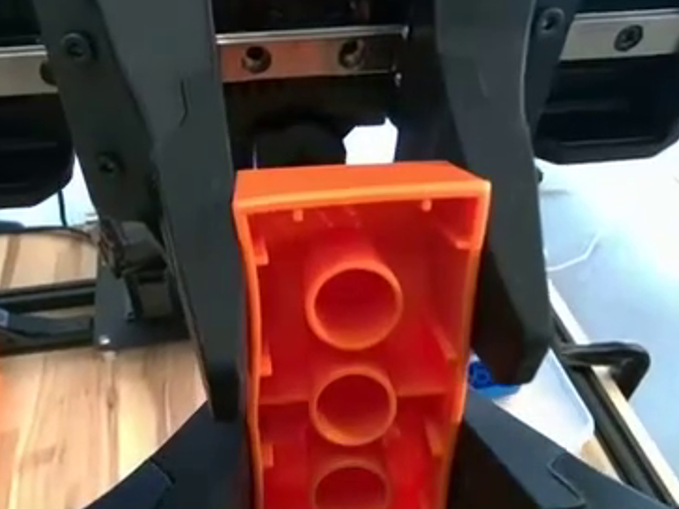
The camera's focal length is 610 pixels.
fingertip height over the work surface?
14.5 in.
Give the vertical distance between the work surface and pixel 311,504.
14.8 in.
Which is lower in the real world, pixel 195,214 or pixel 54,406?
Pixel 54,406.
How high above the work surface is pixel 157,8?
16.7 in.
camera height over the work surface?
18.2 in.
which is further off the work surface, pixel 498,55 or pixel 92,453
Pixel 498,55.
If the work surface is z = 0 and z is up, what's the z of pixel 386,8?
16.2 in.
